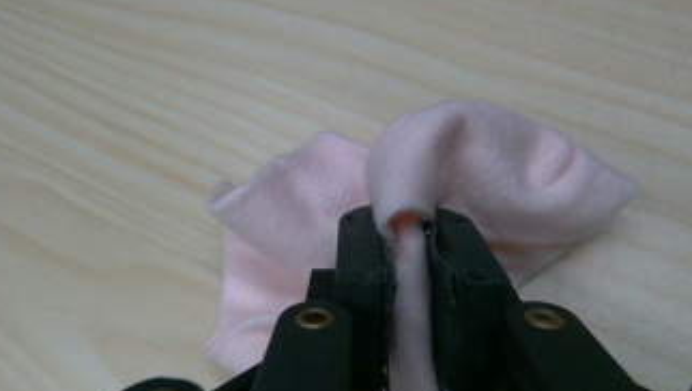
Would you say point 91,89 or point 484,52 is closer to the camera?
point 484,52

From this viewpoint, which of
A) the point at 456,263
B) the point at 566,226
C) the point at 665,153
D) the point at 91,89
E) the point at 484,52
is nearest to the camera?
the point at 456,263

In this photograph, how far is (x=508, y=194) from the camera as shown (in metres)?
0.103

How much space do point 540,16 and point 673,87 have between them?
4.8 cm

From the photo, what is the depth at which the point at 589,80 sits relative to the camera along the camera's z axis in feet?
0.472

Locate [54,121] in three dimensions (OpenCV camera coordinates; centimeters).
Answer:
(-11.0, -2.8, 18.0)

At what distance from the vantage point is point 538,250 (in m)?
0.106

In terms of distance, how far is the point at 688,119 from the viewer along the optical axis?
13.2cm

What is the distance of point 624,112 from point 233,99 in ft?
0.416

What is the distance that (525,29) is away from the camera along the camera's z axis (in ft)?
0.516

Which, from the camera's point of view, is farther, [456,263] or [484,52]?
[484,52]

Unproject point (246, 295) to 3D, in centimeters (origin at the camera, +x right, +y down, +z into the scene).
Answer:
(-2.4, 2.4, 11.1)

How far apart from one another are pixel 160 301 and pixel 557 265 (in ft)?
0.363

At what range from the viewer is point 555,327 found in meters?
0.068

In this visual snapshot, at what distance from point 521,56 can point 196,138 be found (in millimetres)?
112

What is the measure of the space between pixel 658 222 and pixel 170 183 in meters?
0.147

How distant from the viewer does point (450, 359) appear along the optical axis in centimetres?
7.6

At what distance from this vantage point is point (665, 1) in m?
0.151

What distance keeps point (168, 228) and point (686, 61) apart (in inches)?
6.64

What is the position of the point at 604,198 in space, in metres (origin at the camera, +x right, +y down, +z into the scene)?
(0.063, 0.001, 0.112)

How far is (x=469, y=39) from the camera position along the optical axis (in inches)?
6.29

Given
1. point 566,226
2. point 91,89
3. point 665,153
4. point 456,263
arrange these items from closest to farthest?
point 456,263, point 566,226, point 665,153, point 91,89
